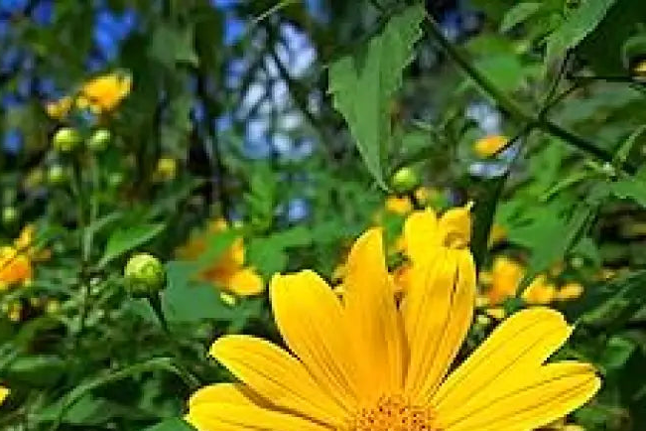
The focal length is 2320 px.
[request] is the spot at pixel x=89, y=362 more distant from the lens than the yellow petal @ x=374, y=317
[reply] yes
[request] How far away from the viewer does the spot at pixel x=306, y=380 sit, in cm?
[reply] 56.6
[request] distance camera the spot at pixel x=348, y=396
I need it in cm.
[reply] 57.5
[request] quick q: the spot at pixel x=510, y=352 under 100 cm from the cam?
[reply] yes
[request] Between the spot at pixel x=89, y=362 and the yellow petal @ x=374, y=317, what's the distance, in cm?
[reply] 17.7
